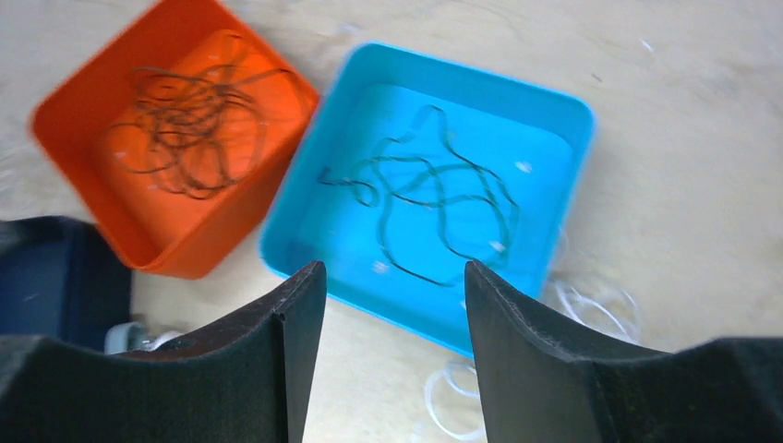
If the camera rolled a full turn around its lens axis, which side of the image would the orange tray near (177, 32) be on, right or left? -> left
Sweeping your eyes across from the right edge, would the orange tray near (177, 32) be seen before or after the midpoint? -> after
